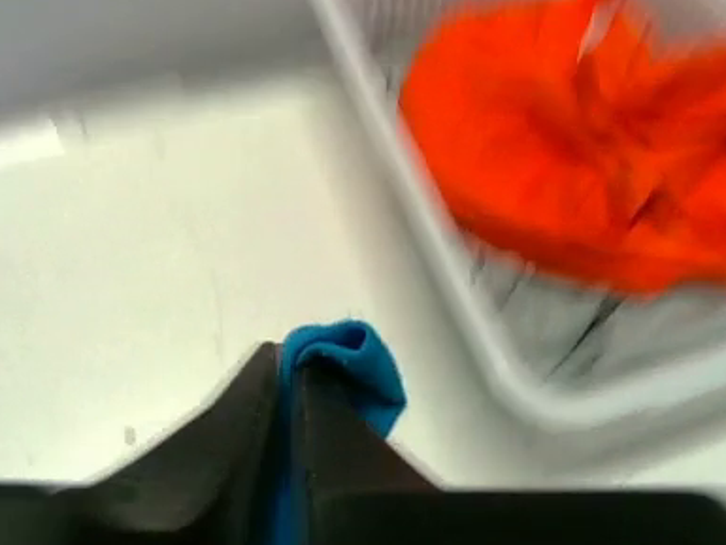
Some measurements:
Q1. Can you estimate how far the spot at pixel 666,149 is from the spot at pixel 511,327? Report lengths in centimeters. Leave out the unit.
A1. 13.5

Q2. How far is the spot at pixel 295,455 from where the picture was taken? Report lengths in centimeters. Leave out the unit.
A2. 9.2

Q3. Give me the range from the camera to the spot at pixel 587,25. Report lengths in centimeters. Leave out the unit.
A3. 47.7

